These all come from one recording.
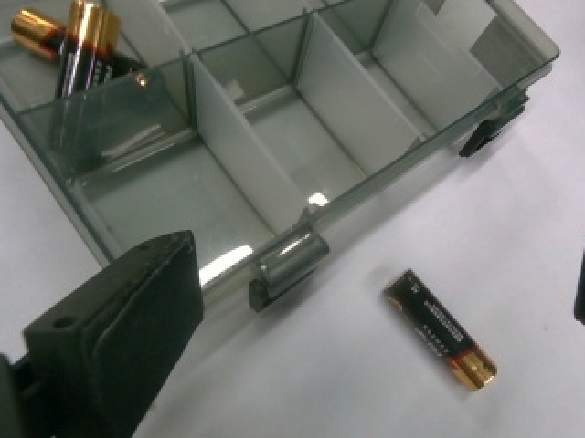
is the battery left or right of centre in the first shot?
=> right
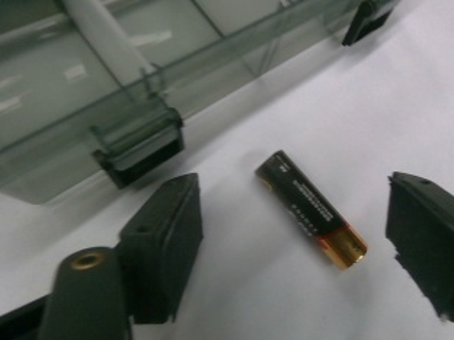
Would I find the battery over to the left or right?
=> right
